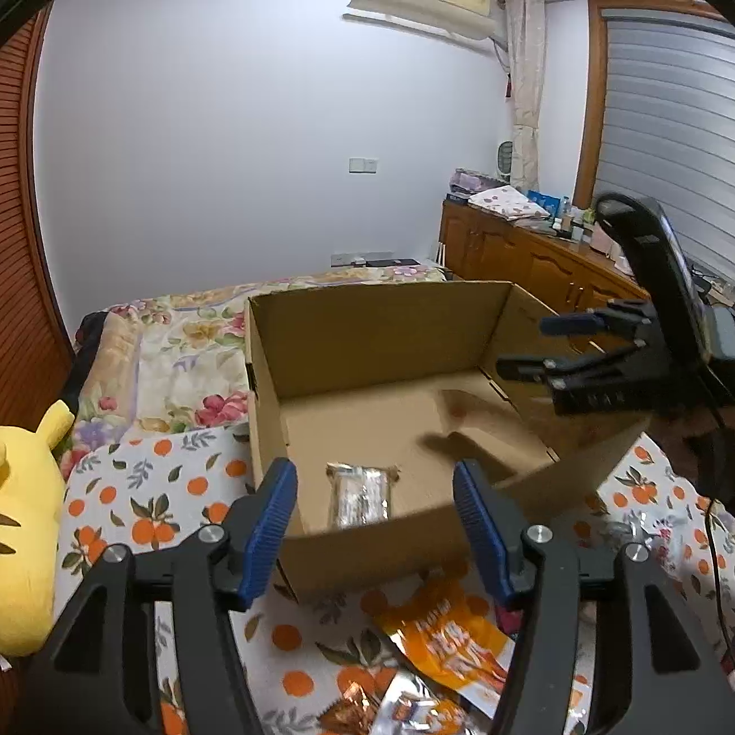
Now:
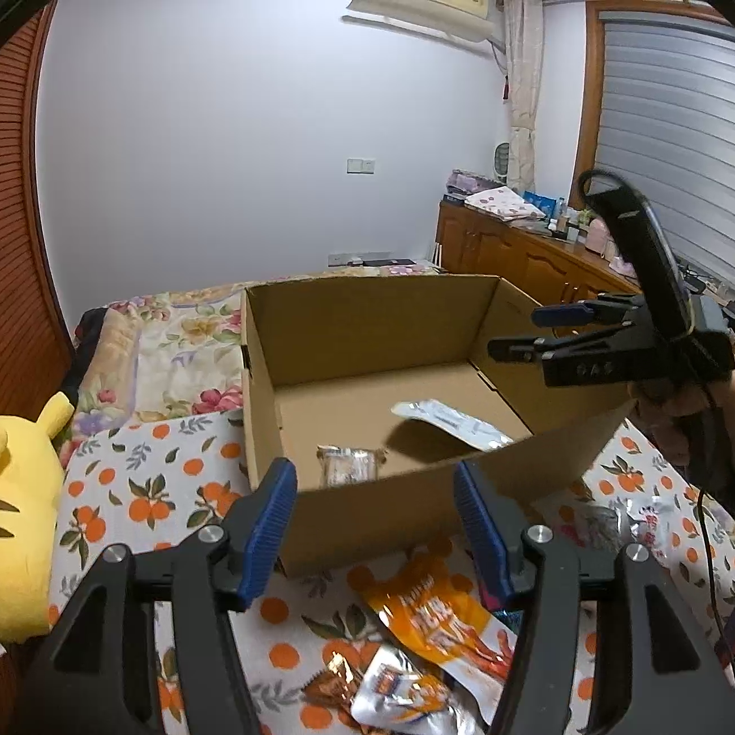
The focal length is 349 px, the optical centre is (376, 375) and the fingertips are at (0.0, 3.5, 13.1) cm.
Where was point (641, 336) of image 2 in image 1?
[654, 363]
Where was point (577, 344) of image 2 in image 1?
[588, 371]
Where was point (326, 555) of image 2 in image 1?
[340, 583]
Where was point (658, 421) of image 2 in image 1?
[670, 437]
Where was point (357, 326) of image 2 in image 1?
[365, 335]
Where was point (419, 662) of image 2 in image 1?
[436, 687]
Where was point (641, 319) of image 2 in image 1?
[654, 339]
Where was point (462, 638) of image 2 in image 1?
[479, 662]
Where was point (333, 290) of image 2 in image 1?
[338, 299]
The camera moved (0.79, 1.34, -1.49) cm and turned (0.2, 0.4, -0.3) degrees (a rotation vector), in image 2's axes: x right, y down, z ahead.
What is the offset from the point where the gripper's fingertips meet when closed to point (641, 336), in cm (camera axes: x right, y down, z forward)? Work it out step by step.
In image 1: (654, 363)
Lens distortion: too large to triangulate
Depth ~ 15.1 cm
Right of the camera ~ 14.7 cm
Down from the camera ~ -2.1 cm
From the fingertips = (right, down, depth) - fingertips = (14.7, -2.1, 15.1) - (0.0, 3.5, 13.1) = (14.7, -5.6, 2.0) cm
Between the fingers? no
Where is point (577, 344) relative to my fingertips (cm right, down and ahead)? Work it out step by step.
In image 1: (588, 371)
Lens distortion: too large to triangulate
Depth ~ 18.2 cm
Right of the camera ~ 12.0 cm
Down from the camera ~ -1.8 cm
From the fingertips = (right, down, depth) - fingertips = (12.0, -1.8, 18.2) - (0.0, 3.5, 13.1) = (12.0, -5.3, 5.1) cm
Between the fingers? no
